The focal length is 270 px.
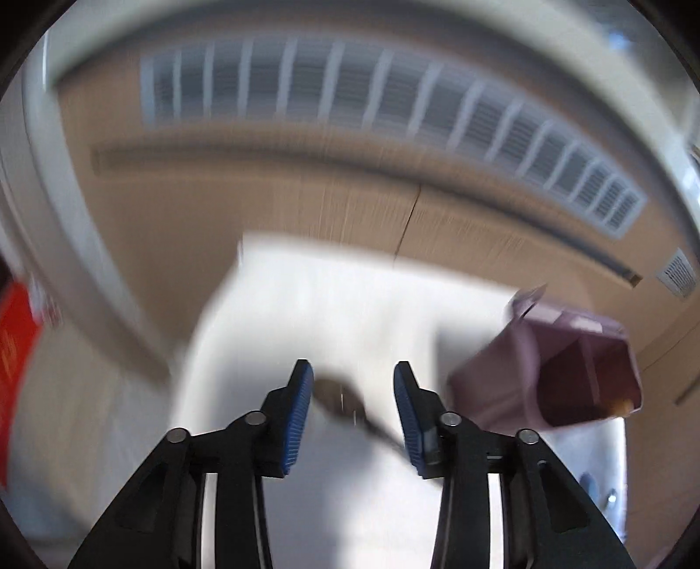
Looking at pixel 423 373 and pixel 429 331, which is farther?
pixel 429 331

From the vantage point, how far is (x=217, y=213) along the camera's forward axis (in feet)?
0.89

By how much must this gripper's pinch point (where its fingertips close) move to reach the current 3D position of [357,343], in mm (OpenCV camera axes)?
(6, 7, 104)

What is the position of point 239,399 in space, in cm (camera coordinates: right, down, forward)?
(-8.7, 8.1, 18.7)

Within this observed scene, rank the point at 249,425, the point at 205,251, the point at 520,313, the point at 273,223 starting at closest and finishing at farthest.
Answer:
the point at 249,425 → the point at 520,313 → the point at 273,223 → the point at 205,251

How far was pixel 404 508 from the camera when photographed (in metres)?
0.15

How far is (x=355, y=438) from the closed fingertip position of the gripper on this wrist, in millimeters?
92

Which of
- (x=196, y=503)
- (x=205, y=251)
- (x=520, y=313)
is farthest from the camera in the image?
(x=205, y=251)

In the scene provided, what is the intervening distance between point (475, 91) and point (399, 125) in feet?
0.23

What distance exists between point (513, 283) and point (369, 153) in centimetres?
24.0

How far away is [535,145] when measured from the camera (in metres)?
0.17

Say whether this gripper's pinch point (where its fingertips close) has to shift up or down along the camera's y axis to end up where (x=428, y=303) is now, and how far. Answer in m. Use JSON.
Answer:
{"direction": "up", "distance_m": 0.026}

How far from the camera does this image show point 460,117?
166 millimetres

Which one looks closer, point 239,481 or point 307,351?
point 239,481

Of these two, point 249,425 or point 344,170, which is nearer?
point 249,425

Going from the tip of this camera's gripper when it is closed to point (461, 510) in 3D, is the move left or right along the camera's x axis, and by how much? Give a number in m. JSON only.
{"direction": "right", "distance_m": 0.025}

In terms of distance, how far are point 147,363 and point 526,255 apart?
2.648 feet

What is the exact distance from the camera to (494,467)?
0.06 metres

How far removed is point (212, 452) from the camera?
0.06 metres

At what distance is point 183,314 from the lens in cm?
46.7

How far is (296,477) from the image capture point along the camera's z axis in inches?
6.27

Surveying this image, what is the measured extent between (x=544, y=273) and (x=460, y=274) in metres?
0.12

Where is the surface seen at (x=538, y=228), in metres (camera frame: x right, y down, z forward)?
(0.208, -0.075, 0.239)

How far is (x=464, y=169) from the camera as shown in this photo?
0.20 meters

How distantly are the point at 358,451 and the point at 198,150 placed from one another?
0.31 m

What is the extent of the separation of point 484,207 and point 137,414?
2.976 ft

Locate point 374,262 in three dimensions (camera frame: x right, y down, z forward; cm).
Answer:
(2.6, -3.7, 30.0)
